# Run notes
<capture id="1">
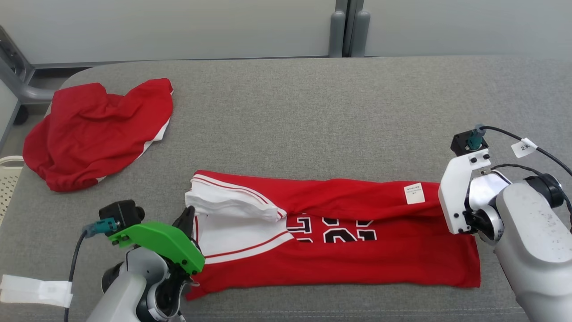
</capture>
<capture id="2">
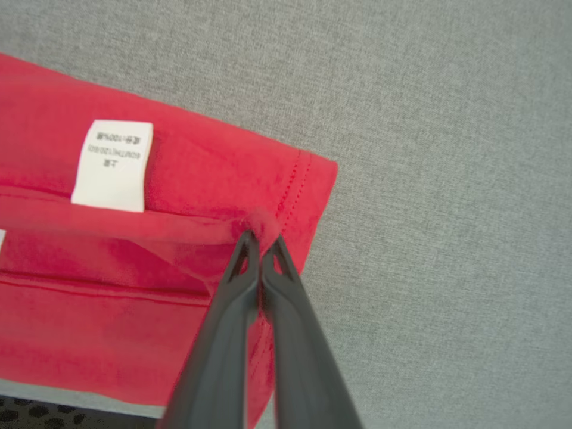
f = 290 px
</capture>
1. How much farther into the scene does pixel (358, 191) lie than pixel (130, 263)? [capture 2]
3.4 centimetres
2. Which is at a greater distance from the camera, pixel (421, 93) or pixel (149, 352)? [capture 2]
pixel (421, 93)
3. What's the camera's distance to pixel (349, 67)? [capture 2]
16.1 centimetres
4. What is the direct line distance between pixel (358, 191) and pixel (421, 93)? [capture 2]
6.7 centimetres
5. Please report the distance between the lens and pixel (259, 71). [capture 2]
14.7 centimetres
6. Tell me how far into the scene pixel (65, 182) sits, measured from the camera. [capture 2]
11.0 centimetres
